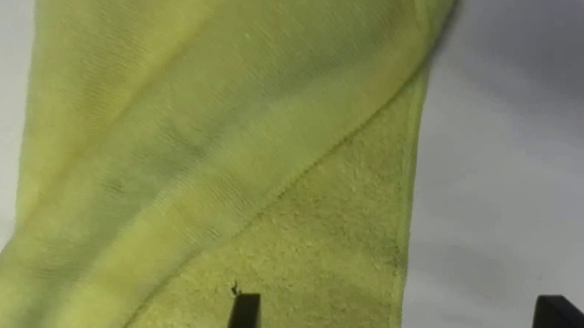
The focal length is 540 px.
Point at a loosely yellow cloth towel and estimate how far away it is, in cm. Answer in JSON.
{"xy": [228, 84], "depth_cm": 21.0}
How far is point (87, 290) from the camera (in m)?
0.257
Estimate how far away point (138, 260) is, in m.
0.249
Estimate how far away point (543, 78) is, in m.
0.209
